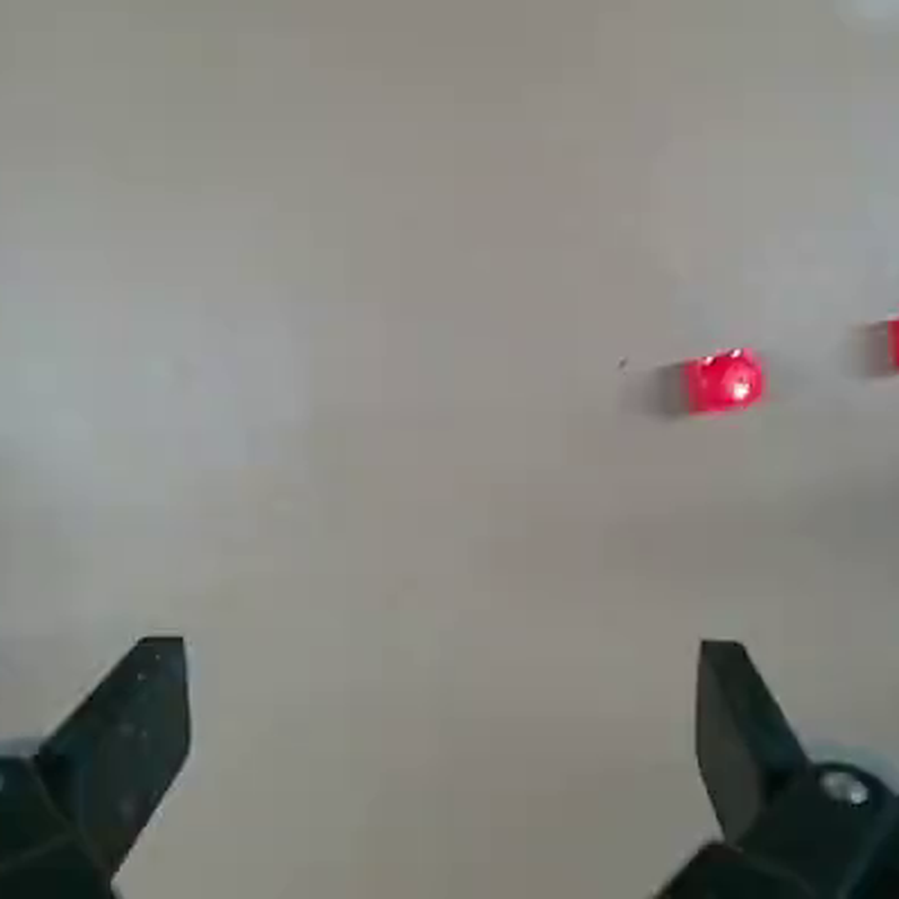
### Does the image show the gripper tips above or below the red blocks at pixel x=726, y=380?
Below

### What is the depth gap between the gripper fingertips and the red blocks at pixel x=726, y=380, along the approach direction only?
32.4cm

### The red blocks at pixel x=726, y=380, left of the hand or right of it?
Right

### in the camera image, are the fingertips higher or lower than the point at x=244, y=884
Higher

